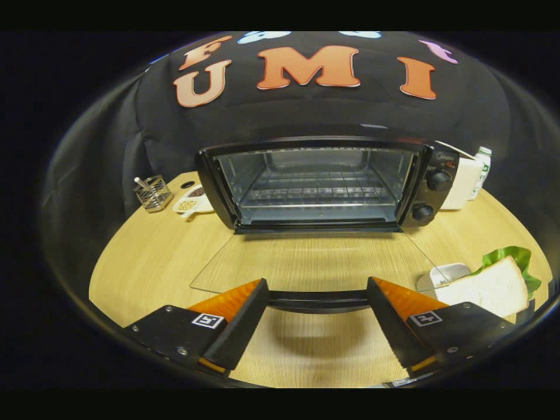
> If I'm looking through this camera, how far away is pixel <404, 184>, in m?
Depth: 0.239 m.
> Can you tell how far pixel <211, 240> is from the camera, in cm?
That's 36.9 cm.
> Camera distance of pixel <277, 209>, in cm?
I'd estimate 35.6 cm.
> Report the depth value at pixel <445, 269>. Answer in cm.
That's 18.5 cm.
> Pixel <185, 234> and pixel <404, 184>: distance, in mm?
~445 mm
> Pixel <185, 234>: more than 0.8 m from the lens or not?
No.
